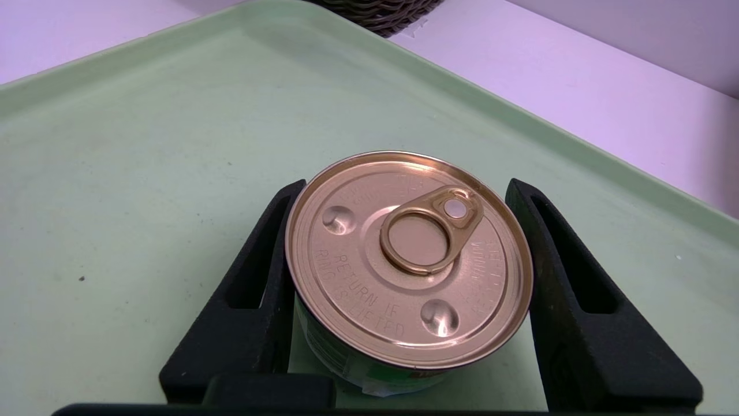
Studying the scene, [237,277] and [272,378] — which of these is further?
[237,277]

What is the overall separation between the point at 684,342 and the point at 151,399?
174mm

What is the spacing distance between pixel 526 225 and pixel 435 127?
0.313 ft

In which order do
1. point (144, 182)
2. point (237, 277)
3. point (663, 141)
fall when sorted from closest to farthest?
point (237, 277) → point (144, 182) → point (663, 141)

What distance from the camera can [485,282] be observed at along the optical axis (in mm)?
89

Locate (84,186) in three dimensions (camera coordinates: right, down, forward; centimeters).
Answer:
(-10.8, -0.9, 13.8)

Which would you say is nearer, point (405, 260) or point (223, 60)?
point (405, 260)

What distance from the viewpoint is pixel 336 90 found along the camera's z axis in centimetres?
19.6

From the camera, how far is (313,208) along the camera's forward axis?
0.10 meters

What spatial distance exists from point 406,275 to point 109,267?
0.10 metres

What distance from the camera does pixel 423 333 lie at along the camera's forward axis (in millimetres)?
80

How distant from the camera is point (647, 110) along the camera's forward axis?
0.23 meters

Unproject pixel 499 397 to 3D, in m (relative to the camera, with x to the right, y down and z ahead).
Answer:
(0.038, 0.056, 0.113)

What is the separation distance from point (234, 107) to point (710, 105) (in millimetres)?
305

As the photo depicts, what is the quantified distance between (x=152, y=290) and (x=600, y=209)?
18.2 centimetres

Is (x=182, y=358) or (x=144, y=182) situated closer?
(x=182, y=358)

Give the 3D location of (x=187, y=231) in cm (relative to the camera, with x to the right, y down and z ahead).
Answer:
(-6.6, 0.8, 13.3)

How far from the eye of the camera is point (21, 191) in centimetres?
13.4

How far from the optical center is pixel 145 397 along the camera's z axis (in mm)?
100

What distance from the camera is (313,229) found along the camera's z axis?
3.67 inches

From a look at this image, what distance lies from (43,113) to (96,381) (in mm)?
123

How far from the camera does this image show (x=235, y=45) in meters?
0.21

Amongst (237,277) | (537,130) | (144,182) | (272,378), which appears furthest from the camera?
(537,130)
